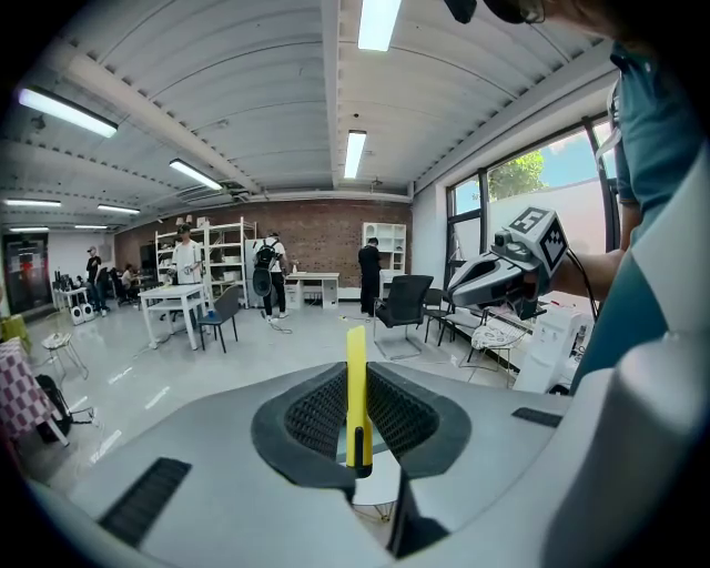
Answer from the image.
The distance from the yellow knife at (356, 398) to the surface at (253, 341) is 9 feet.
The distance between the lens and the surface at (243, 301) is 12 feet.
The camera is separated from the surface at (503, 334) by 4 feet.
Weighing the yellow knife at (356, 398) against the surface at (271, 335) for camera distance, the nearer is the yellow knife at (356, 398).
